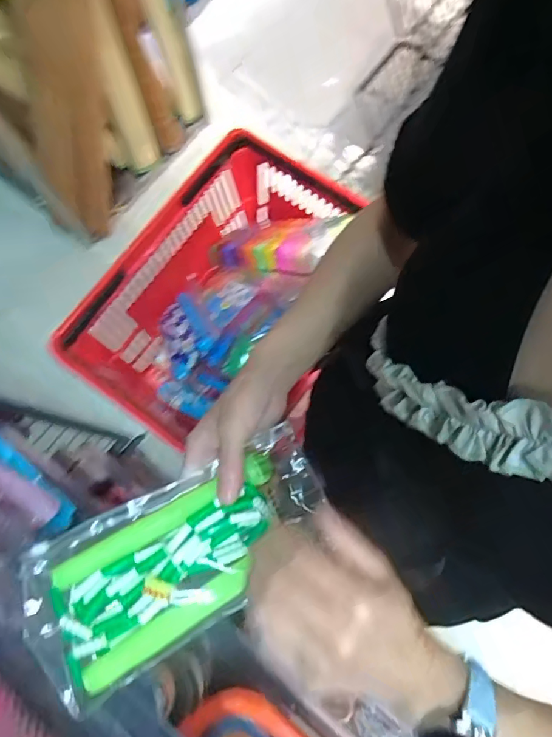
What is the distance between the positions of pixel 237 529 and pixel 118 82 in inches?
51.91

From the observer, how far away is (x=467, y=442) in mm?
239

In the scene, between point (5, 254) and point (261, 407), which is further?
point (5, 254)

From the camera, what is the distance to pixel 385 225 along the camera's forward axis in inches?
16.17

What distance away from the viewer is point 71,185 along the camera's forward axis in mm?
1434

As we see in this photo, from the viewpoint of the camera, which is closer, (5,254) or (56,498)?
(56,498)

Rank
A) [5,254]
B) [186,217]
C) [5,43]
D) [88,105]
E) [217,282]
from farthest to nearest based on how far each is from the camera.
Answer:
[5,254] → [88,105] → [5,43] → [217,282] → [186,217]

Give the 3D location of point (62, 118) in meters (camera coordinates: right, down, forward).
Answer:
(-0.556, -0.652, 1.295)

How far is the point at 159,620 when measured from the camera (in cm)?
35.1

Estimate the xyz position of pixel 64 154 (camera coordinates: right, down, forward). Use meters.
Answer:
(-0.588, -0.595, 1.374)

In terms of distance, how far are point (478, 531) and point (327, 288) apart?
0.756ft

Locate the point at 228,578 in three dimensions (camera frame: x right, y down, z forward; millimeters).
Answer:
(-36, 160, 355)

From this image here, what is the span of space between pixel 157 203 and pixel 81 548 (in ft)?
4.653

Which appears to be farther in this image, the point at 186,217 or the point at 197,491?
the point at 186,217

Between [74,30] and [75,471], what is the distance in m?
0.966

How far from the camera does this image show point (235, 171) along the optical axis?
805 mm

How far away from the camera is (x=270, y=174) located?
793 millimetres

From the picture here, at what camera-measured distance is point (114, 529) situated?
37.7cm

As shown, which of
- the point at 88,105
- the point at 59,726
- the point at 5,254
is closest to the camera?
the point at 59,726

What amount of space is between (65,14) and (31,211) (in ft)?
1.849

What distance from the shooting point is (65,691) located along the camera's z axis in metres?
0.339

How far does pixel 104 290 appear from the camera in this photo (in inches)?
28.61

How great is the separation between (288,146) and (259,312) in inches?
38.98
